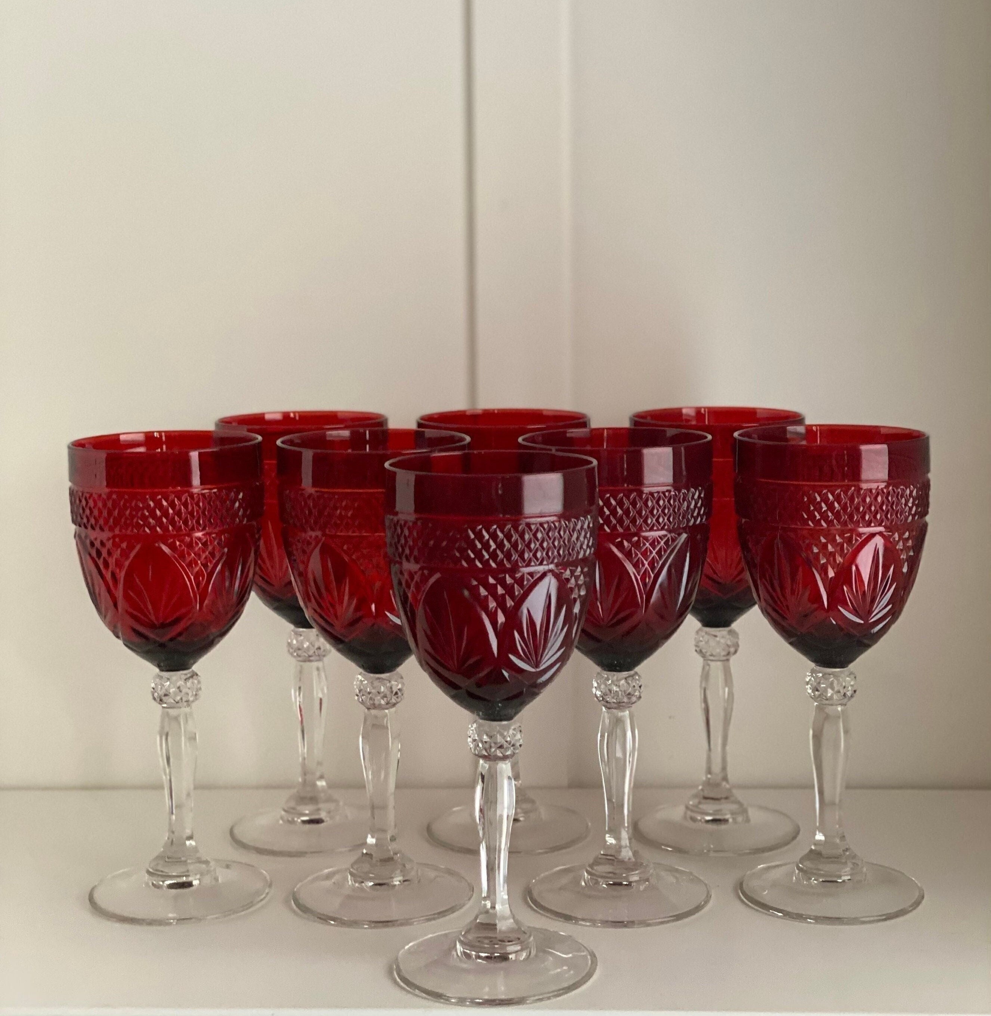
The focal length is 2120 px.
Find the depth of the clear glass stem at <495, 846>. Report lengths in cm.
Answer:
approximately 73 cm
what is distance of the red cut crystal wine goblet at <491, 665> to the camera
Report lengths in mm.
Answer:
approximately 703 mm
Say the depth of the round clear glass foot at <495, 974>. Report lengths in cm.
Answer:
approximately 73 cm
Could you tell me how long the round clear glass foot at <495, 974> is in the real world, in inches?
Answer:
approximately 3 in
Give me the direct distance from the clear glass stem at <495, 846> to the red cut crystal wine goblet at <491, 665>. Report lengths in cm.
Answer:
approximately 7 cm
